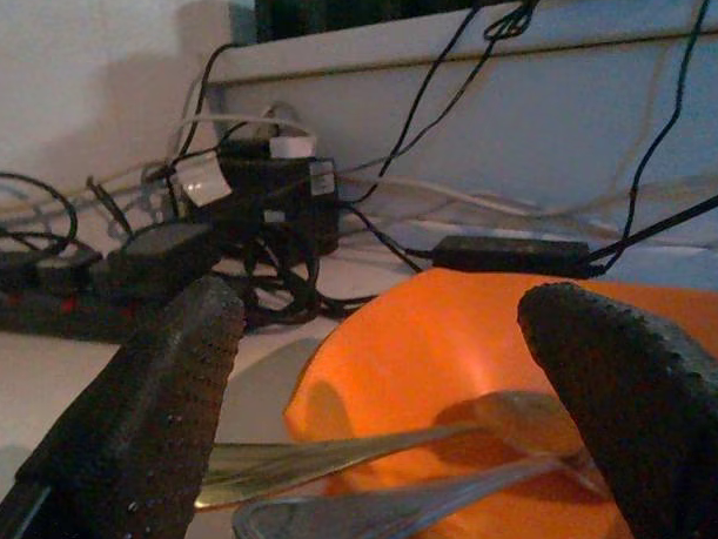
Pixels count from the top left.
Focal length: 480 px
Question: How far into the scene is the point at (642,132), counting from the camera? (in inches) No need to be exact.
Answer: It's about 15 in away.

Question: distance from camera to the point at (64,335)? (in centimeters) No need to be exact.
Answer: Roughly 36 cm from the viewpoint.

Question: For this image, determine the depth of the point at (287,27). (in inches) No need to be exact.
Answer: It's 24 in away.

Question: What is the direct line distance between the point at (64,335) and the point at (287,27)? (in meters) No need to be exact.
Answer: About 0.47 m apart.

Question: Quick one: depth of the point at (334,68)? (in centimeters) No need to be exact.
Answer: Close to 53 cm.

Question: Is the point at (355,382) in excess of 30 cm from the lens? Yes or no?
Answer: no

